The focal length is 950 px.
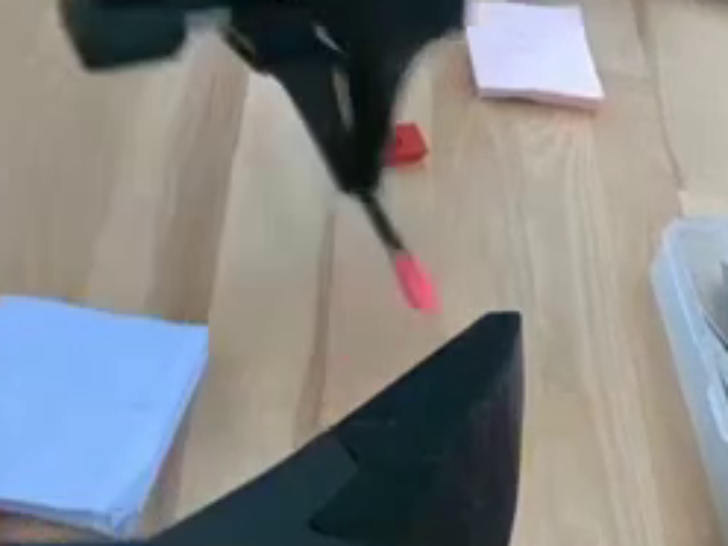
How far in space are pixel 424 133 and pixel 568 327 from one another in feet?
0.42

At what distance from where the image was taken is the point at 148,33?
12.28 inches

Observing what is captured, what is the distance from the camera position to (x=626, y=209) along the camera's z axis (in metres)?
0.49

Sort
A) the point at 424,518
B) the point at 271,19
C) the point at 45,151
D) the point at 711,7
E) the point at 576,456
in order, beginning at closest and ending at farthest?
the point at 424,518 < the point at 271,19 < the point at 576,456 < the point at 45,151 < the point at 711,7

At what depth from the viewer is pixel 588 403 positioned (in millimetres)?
410

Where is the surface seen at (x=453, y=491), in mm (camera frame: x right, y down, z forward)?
(7, 17, 75)

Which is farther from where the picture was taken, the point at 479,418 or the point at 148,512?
the point at 148,512

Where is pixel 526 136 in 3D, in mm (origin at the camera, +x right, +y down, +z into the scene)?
(87, -73, 503)

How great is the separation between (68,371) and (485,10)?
1.013 ft

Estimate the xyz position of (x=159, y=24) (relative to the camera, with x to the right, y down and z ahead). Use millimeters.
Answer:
(-62, -78, 312)

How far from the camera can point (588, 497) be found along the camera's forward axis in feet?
1.26

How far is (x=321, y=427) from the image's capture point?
38.1 cm

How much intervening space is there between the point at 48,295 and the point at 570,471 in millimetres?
212

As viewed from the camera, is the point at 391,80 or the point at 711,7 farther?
the point at 711,7

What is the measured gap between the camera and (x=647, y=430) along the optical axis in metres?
0.41

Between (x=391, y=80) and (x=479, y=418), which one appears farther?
(x=391, y=80)

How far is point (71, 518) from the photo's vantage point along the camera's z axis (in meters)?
0.34

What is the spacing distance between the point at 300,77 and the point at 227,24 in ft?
0.10

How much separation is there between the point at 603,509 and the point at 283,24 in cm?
22.3

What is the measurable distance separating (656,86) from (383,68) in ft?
0.92

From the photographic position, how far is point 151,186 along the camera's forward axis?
43.2 cm

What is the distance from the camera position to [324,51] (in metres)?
0.33

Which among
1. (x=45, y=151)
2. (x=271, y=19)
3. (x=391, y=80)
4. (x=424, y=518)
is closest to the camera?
(x=424, y=518)
